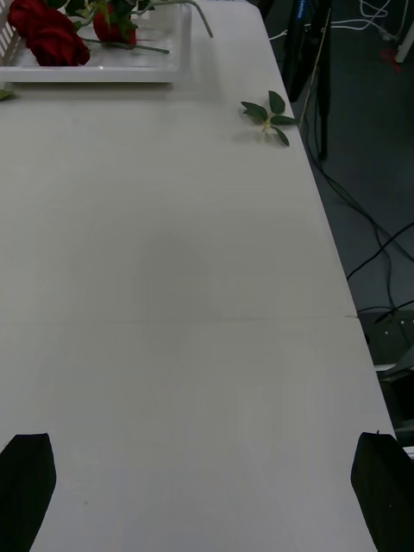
point (277, 273) z-depth	42.1 centimeters
point (30, 388) z-depth	33.3 centimeters
point (217, 202) z-depth	47.9 centimeters
